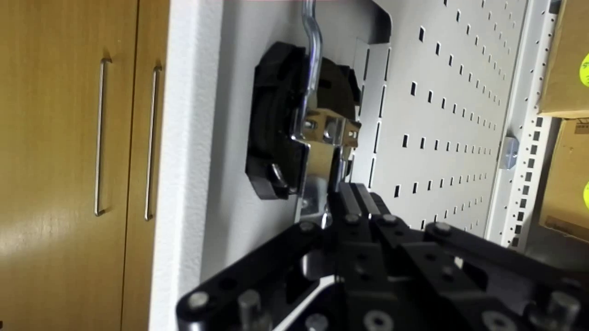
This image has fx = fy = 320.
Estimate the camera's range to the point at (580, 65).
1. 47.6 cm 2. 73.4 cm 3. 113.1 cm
1

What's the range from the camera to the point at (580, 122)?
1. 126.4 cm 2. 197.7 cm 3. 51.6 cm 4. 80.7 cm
3

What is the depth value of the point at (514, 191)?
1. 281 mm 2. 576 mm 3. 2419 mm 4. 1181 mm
2

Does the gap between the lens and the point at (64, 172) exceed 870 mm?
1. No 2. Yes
2

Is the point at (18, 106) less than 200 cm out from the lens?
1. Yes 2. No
1

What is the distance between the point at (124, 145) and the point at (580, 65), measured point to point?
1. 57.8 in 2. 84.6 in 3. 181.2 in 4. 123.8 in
1

